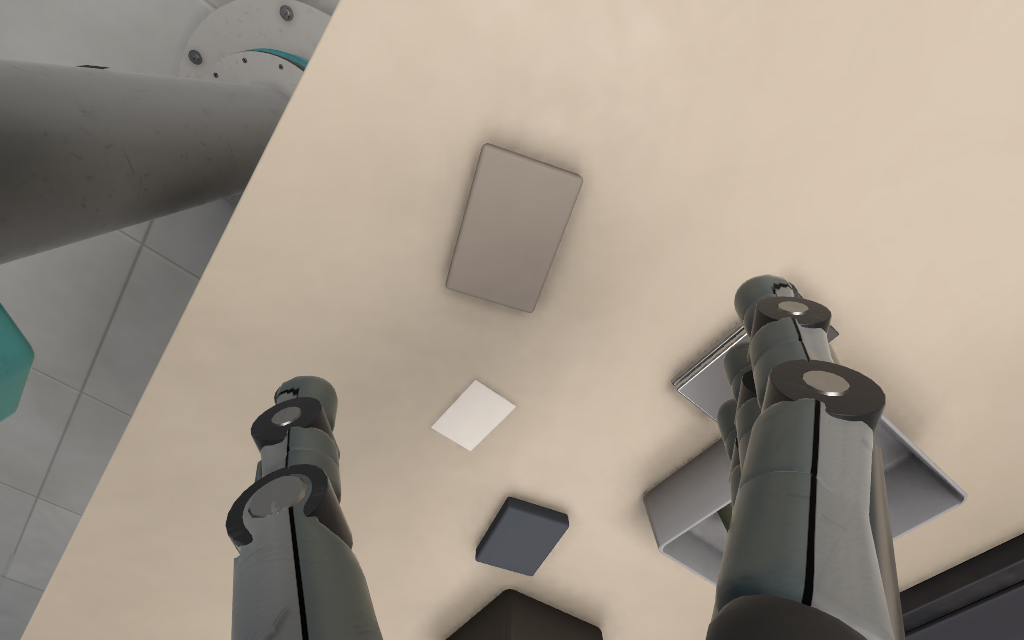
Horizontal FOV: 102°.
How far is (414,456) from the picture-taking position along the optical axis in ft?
1.14

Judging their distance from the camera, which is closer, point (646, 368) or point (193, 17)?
point (646, 368)

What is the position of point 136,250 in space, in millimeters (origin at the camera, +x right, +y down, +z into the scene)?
(-968, -179, 1070)

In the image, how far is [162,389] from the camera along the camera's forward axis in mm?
318

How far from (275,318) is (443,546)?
0.26 meters

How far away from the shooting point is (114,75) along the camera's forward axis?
464mm

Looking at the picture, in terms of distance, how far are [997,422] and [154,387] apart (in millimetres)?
652

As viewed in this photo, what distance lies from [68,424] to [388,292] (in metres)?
1.74

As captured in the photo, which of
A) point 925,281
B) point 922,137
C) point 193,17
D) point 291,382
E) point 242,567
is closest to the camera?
point 242,567

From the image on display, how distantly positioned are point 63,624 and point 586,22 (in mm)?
773

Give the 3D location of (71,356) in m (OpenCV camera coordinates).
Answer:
(-1.292, 0.107, 1.217)

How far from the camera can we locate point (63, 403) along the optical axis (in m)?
1.29

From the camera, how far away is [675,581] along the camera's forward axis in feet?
1.37

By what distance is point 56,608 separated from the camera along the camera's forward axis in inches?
17.73

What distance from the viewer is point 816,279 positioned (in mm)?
272

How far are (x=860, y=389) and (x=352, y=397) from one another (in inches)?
12.38

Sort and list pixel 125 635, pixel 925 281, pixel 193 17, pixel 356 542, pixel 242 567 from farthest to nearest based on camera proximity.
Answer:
pixel 193 17, pixel 125 635, pixel 356 542, pixel 925 281, pixel 242 567

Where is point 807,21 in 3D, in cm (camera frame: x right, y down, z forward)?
(15.0, -15.1, 21.0)

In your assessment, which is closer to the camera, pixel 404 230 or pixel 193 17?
pixel 404 230

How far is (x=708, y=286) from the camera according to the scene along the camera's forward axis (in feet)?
0.90

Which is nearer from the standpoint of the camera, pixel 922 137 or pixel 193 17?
pixel 922 137

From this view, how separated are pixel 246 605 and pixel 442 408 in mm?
263

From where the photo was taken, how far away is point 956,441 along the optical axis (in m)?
0.33
